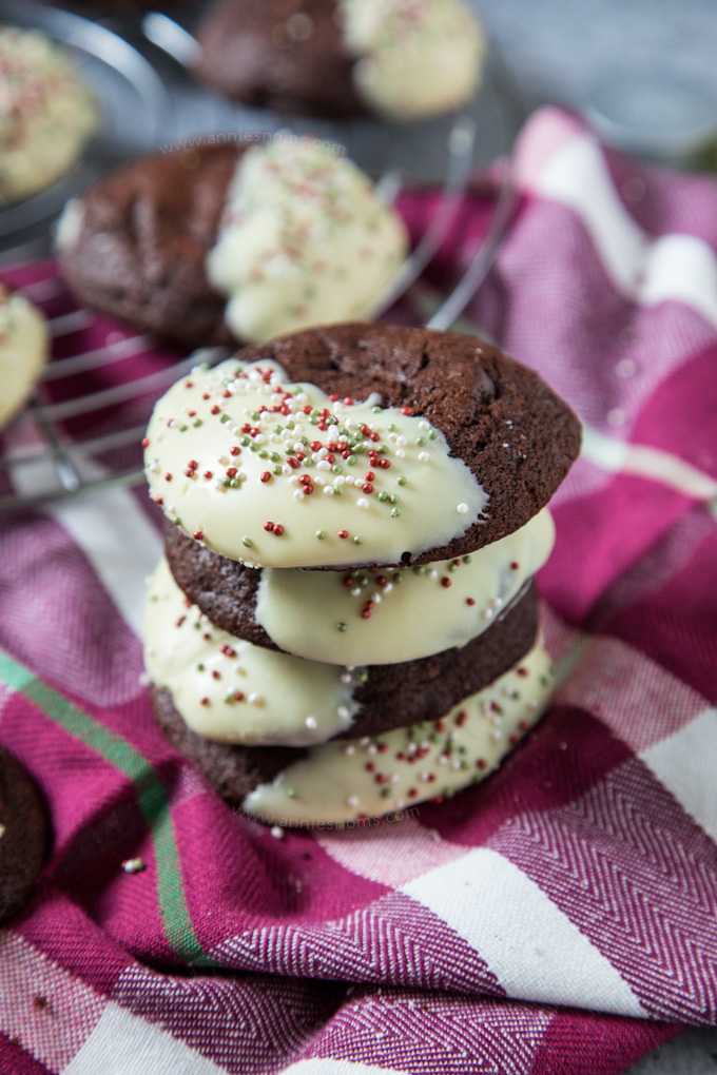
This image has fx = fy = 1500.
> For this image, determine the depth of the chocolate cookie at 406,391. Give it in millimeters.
Estimated at 237mm.
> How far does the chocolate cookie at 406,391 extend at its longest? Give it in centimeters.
It's 6.6cm long.
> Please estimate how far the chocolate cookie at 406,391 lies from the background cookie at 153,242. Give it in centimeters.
My estimate is 11.8cm.
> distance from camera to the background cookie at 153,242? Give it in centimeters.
33.3cm or so.
